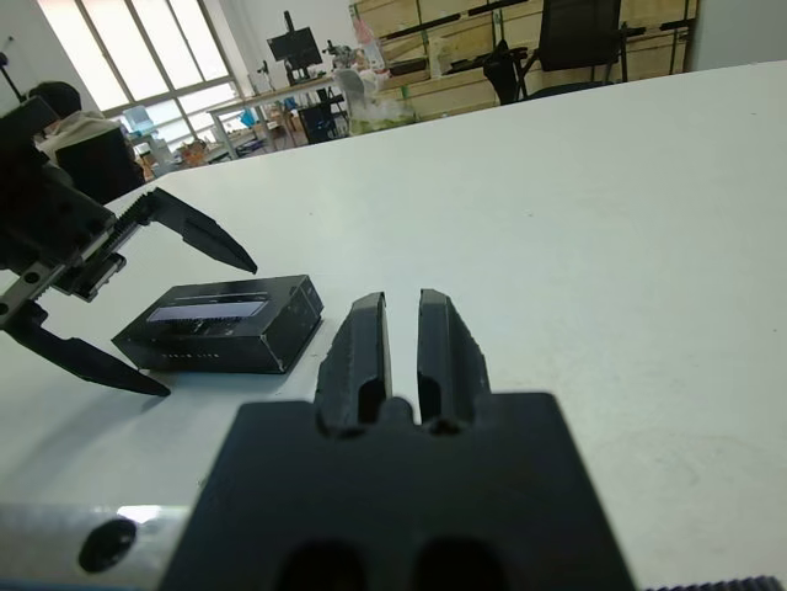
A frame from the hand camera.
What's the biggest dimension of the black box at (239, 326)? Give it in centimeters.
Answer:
It's 12.3cm long.
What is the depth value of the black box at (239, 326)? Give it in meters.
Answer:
About 0.188m from the camera.
